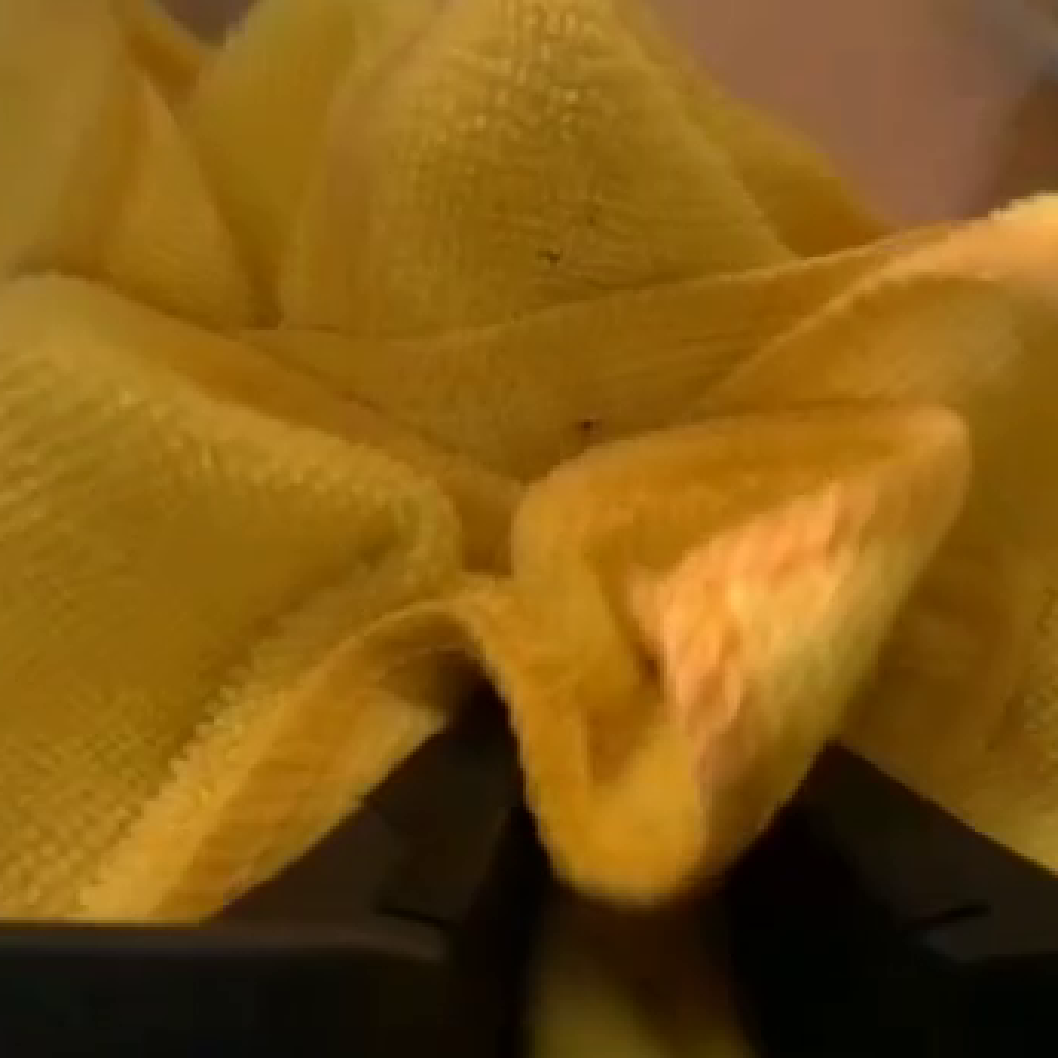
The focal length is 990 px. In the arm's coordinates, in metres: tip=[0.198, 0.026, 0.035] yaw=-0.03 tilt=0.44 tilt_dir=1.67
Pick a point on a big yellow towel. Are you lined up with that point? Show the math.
Big yellow towel: at (402, 371)
Spot straight below the gripper: (633, 732)
Gap right in the image ≈ -0.026 m
Gap up in the image ≈ 0.041 m
Image right, in the arm's axes = (cos(yaw), sin(yaw)) = (cos(-0.03), sin(-0.03)) = (1.000, -0.030)
Image up, in the arm's axes = (-sin(yaw), cos(yaw)) = (0.030, 1.000)
Move = gap right * image right + gap up * image up = -0.026 * (1.000, -0.030) + 0.041 * (0.030, 1.000) = (-0.025, 0.042) m
Goal = tip + move = (0.198, 0.026) + (-0.025, 0.042) = (0.173, 0.068) m
Distance to move = sqrt((-0.025)^2 + 0.042^2) = 0.049 m
Lined up (within 0.02 m)? 0.049 >= 0.02, so no
